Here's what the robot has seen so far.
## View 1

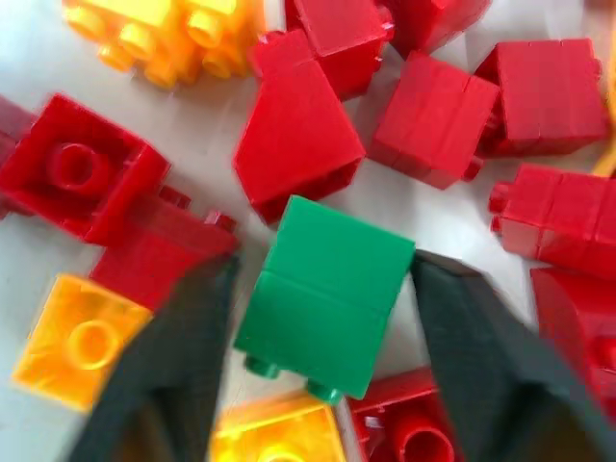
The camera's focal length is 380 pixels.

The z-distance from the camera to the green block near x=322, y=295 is 3.5 in.
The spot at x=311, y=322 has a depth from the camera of 3.5 in.
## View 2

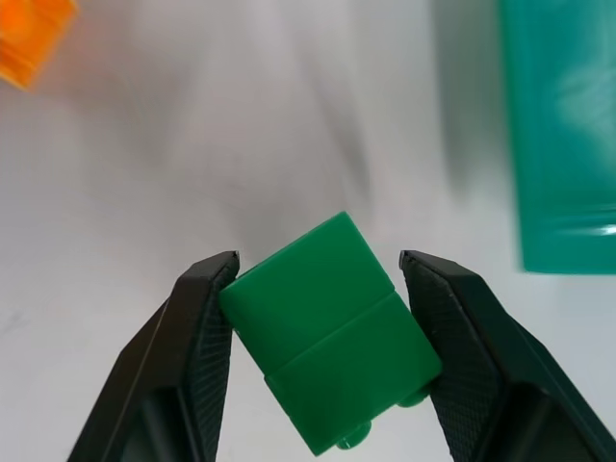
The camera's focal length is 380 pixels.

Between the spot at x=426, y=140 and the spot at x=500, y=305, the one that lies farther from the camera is the spot at x=426, y=140.
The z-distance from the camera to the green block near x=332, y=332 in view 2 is 3.1 in.
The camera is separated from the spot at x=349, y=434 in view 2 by 3.0 in.
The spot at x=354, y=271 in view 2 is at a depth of 3.2 in.
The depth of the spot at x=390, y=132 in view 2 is 5.3 in.
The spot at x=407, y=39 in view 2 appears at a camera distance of 5.3 in.
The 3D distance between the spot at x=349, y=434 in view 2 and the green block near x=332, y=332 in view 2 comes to 0.8 in.
